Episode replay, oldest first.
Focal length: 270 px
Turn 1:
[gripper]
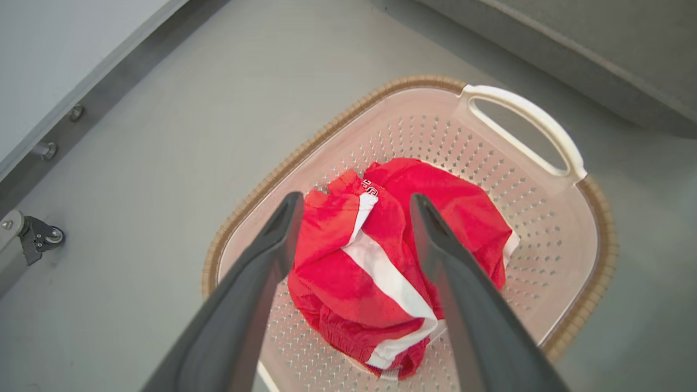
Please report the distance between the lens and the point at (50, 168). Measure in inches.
20 inches
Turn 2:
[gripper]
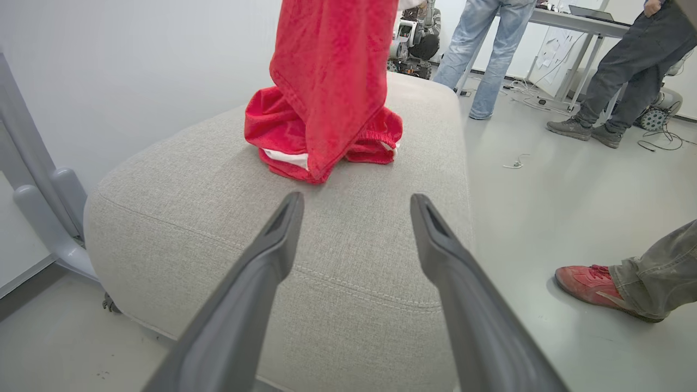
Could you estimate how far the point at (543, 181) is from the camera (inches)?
48 inches
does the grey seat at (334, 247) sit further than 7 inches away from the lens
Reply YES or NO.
YES
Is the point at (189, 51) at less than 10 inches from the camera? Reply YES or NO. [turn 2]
NO
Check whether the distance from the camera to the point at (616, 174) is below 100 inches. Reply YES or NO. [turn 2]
YES
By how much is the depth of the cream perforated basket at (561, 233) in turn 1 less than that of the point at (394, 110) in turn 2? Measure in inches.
17 inches
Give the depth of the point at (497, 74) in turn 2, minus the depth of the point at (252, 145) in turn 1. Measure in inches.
50 inches
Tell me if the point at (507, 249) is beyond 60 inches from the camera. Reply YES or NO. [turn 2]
NO
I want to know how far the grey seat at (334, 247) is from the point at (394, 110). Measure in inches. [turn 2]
18 inches
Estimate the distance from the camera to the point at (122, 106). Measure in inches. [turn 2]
23 inches
